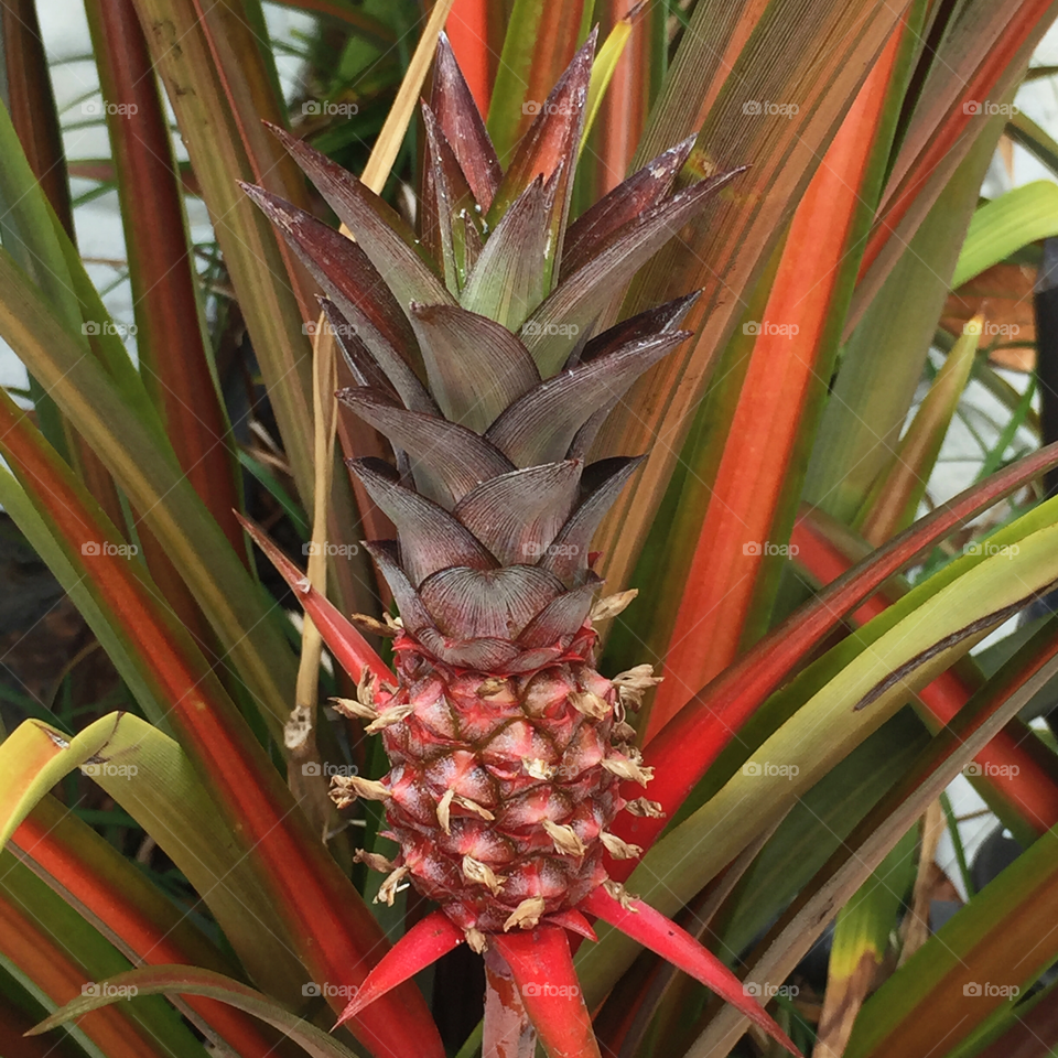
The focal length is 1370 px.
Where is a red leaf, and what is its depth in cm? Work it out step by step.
Position in the image: (325, 616)
Edge pixels: (239, 517), (387, 682)
Apparent size = √((387 - 239)² + (682 - 517)²) = 222 px
Actual size ≈ 5.0 cm
Distance from the camera = focal length · actual size / apparent size = 1370 · 5.0 / 222 = 30.9 cm
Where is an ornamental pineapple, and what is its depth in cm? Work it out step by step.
Position in the image: (498, 492)
Edge pixels: (445, 42), (505, 928)
Apparent size = √((505 - 445)² + (928 - 42)²) = 888 px
Actual size ≈ 17.6 cm
Distance from the camera = focal length · actual size / apparent size = 1370 · 17.6 / 888 = 27.2 cm
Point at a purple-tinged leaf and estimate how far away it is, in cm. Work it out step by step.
Position in the image: (550, 152)
Edge pixels: (543, 289), (594, 29)
Apparent size = √((594 - 543)² + (289 - 29)²) = 265 px
Actual size ≈ 5.2 cm
Distance from the camera = focal length · actual size / apparent size = 1370 · 5.2 / 265 = 26.9 cm
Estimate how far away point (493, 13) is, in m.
0.400
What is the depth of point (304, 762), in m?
0.355
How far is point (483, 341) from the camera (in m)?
0.250
